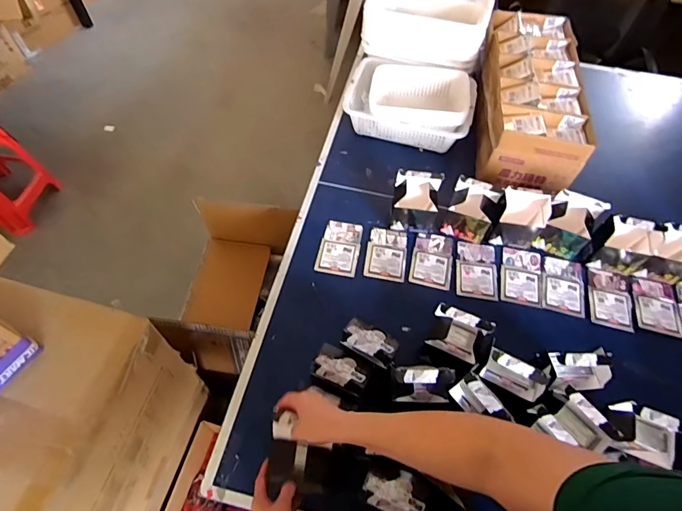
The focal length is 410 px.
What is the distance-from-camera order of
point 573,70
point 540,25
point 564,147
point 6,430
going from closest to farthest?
point 6,430 → point 564,147 → point 573,70 → point 540,25

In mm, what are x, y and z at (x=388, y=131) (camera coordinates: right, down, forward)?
(132, -341, 1122)

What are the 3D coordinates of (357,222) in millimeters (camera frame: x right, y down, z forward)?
(41, -82, 1002)

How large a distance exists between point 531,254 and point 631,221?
0.664 ft

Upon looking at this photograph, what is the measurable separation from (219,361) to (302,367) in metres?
0.338

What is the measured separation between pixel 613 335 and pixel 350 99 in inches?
33.08

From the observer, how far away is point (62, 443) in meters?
0.475

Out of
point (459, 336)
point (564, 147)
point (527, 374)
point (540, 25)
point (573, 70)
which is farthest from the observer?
point (540, 25)

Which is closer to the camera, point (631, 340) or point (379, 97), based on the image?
point (631, 340)

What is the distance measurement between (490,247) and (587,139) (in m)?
0.330

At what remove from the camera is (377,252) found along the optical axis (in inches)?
37.41

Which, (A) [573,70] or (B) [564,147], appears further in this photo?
(A) [573,70]

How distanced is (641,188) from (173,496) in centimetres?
143.7

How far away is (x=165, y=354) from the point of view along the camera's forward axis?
63.8 cm

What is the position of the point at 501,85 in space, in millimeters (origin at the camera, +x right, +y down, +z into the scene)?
(395, -419, 1006)

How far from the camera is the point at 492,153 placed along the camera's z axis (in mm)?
962

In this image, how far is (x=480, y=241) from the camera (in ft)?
3.181

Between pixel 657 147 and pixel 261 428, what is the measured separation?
4.367 ft

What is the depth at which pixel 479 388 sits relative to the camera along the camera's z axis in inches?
26.24

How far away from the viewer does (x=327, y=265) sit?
36.54 inches

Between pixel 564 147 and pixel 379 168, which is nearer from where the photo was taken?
pixel 564 147

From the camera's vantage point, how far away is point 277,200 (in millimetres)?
2181

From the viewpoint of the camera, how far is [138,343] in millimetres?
549
